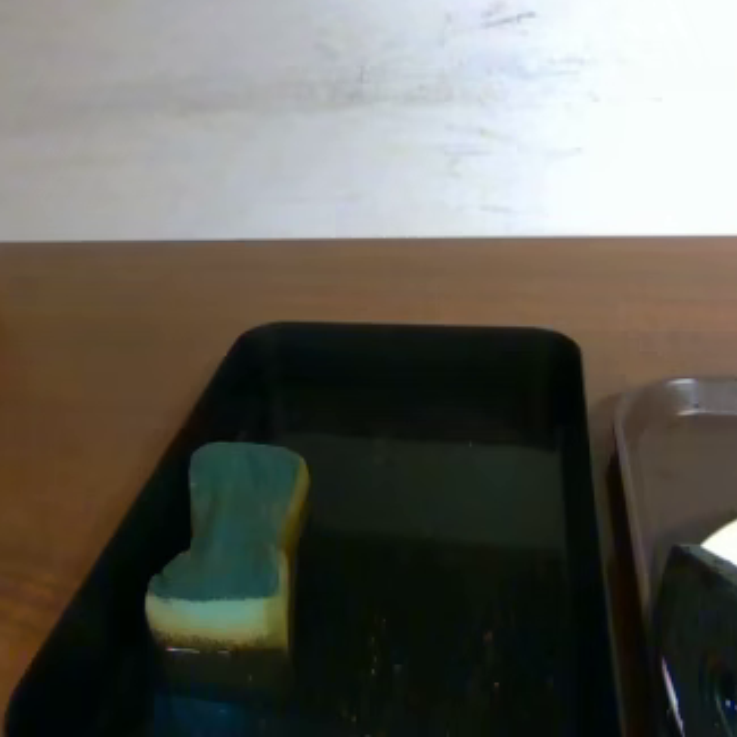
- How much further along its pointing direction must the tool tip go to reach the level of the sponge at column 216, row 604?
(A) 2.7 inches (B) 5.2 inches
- B
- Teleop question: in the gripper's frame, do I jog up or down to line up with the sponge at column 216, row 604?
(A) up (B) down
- B
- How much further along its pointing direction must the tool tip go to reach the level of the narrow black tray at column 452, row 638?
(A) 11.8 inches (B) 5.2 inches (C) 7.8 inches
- B
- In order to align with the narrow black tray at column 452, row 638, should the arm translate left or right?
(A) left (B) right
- B
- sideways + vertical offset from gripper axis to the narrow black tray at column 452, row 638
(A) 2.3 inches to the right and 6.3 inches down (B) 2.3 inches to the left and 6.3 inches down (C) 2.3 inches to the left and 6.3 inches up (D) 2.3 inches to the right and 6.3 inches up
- A
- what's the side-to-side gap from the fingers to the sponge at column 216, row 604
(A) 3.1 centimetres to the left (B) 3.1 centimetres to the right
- A
